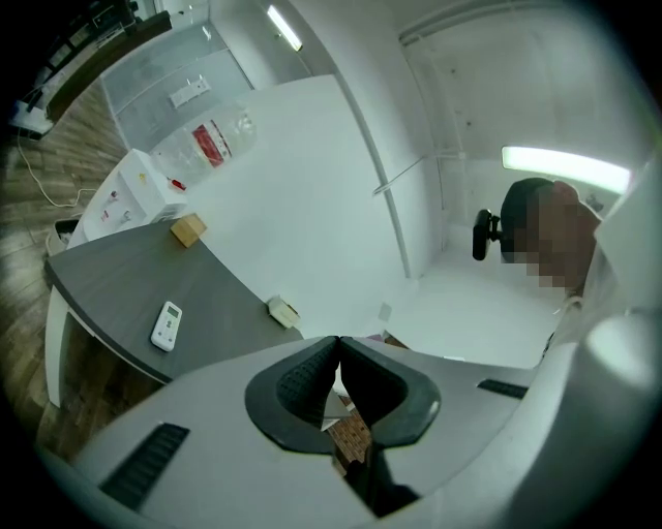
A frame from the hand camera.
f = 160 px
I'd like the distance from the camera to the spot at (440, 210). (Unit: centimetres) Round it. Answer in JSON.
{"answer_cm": 174}
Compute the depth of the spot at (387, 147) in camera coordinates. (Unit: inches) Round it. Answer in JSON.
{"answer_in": 42}
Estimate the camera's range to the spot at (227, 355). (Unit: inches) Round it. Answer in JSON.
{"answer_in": 14}
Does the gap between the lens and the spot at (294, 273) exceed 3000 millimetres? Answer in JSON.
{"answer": false}
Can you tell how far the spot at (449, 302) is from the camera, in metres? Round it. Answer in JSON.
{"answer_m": 1.55}
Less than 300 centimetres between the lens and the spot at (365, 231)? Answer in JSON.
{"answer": true}
